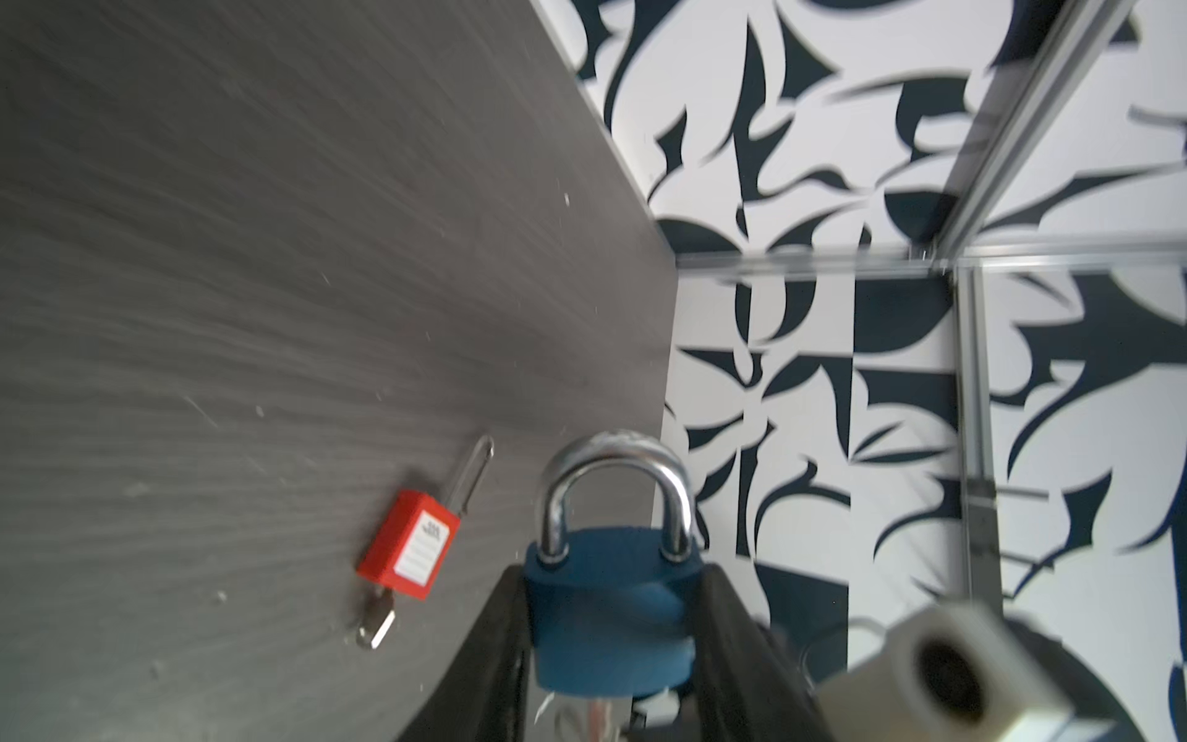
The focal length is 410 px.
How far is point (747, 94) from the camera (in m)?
0.458
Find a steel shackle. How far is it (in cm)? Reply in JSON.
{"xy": [632, 449], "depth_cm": 7.6}
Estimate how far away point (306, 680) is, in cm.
20.4
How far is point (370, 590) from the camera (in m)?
0.233
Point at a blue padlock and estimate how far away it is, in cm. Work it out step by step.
Location: (612, 593)
Opposite edges: (595, 435), (629, 695)
Span in pixels = √((629 − 595)² + (695 − 435)²) = 262 px
True span ≈ 5.2 cm
Distance = focal length × true span ÷ span in pixels = 410 × 5.2 ÷ 262 = 8.1 cm
